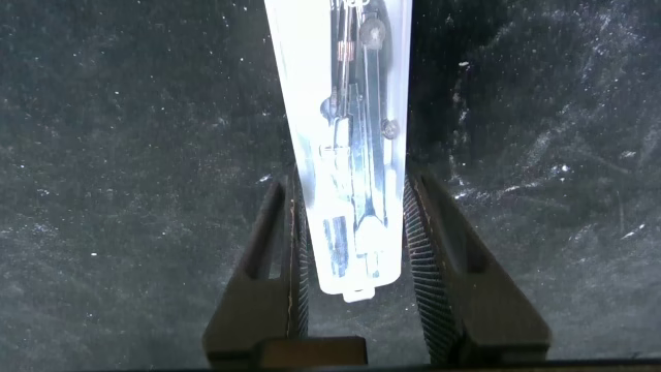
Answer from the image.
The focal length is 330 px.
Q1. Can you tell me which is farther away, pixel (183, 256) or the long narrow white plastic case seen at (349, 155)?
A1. pixel (183, 256)

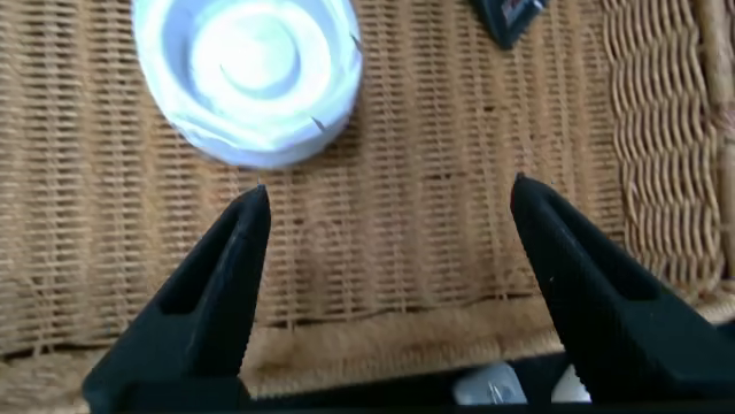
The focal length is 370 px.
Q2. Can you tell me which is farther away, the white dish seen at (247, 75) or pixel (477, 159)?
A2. pixel (477, 159)

